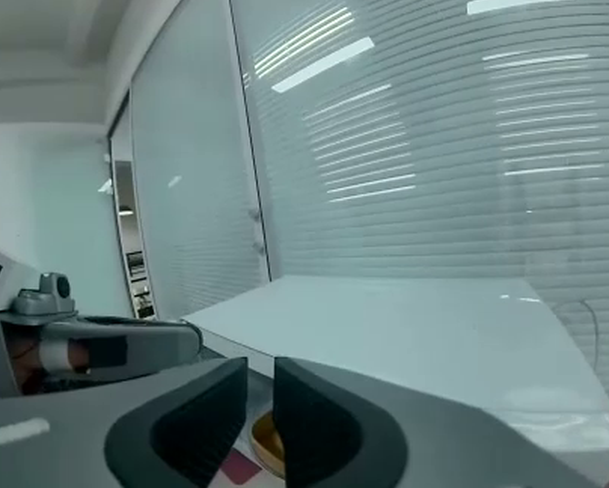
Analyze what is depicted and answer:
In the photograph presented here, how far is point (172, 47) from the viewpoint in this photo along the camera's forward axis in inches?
34.34

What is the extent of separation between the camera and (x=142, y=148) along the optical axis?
1.210 meters

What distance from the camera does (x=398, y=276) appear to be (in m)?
0.484

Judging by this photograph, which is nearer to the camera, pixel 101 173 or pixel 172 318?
pixel 172 318

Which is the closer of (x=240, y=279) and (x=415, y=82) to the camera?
(x=415, y=82)

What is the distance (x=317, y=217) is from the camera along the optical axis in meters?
0.578

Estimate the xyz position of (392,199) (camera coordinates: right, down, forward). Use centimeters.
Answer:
(18.7, -9.3, 47.2)

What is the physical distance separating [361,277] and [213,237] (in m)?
0.591

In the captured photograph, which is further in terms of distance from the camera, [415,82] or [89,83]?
[89,83]

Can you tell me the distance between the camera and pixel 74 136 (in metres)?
1.583

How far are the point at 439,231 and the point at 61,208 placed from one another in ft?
9.701

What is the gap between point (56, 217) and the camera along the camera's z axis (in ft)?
4.887

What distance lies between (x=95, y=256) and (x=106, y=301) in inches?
20.42

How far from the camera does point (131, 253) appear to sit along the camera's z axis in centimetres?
207.2

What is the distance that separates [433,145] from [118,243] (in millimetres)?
2795

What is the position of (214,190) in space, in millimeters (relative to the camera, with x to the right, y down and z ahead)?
(-331, -204, 793)

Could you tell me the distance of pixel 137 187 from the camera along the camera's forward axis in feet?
4.366
